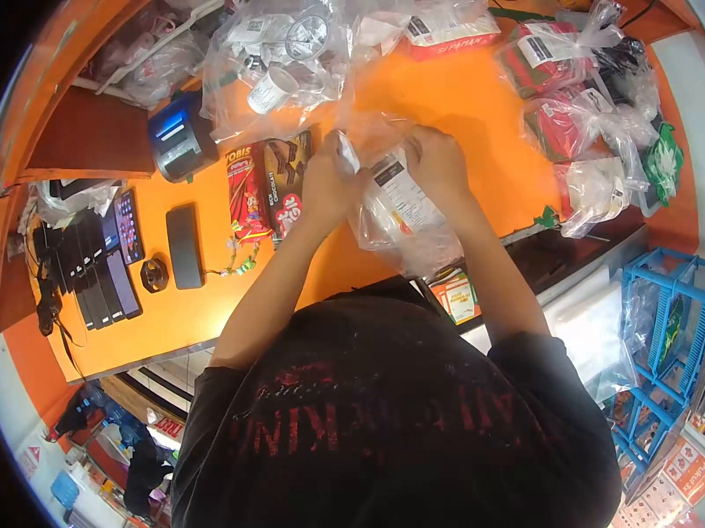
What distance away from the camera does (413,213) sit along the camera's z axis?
0.376m

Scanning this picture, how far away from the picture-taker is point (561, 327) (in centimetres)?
42.3

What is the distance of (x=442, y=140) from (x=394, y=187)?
102mm

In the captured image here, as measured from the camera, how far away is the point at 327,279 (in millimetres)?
464

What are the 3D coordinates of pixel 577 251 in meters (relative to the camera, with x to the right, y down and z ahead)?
(0.838, -0.048, 0.761)

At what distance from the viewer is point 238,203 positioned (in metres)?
0.417

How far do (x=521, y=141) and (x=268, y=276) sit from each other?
1.532 ft

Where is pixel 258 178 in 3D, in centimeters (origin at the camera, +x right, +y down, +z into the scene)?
(-15.8, -14.1, 41.7)

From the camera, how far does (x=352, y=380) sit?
193 millimetres

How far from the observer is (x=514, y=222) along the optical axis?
427 millimetres

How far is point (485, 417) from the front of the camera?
15.8cm

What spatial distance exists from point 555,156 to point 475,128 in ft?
0.548

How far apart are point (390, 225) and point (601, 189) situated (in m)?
0.382

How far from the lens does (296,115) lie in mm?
374

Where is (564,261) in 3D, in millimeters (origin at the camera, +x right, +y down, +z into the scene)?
(770, -12, 769)

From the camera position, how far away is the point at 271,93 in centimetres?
31.4

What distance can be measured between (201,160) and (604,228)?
123.0 cm
